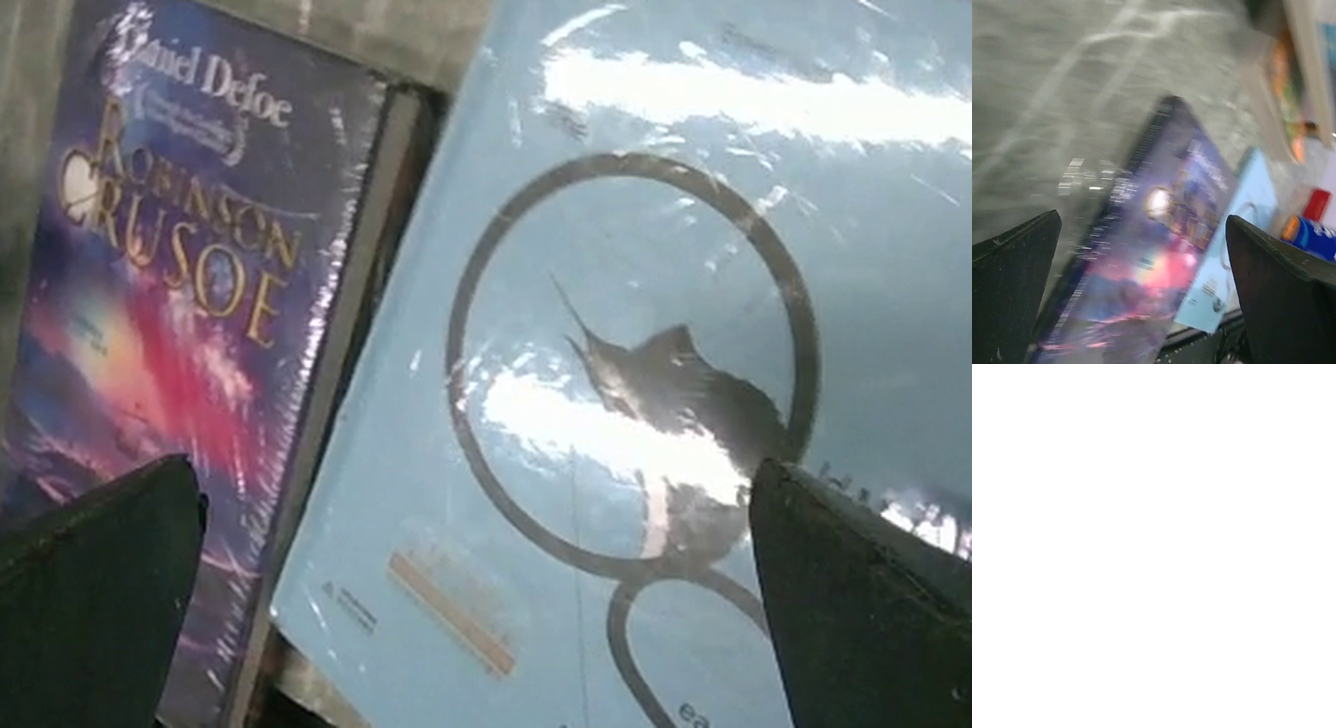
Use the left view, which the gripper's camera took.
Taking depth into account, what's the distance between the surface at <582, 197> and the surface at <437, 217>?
Approximately 42 millimetres
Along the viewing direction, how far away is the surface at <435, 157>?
Approximately 234 millimetres
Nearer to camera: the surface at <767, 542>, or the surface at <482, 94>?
The surface at <767, 542>
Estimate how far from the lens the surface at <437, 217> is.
Approximately 235 millimetres
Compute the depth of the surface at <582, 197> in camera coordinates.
Approximately 209 millimetres
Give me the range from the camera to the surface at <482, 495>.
Approximately 231 millimetres
